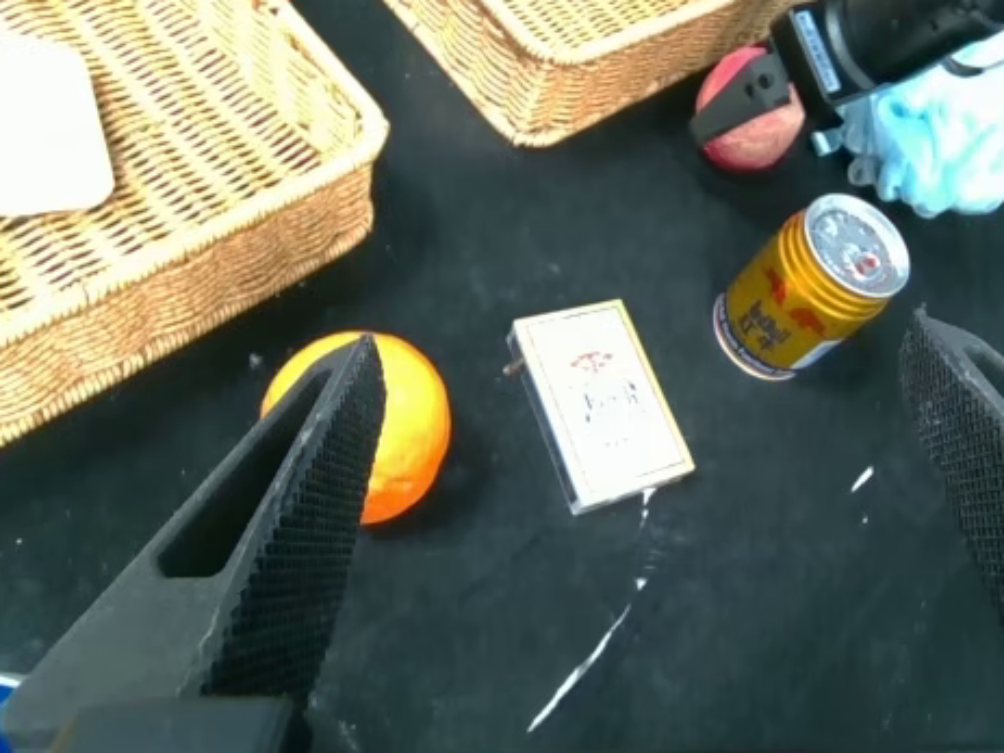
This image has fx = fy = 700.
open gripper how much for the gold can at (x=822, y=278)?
0.060 m

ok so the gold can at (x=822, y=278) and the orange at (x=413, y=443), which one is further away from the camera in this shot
the gold can

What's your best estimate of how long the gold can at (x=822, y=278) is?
0.107 m

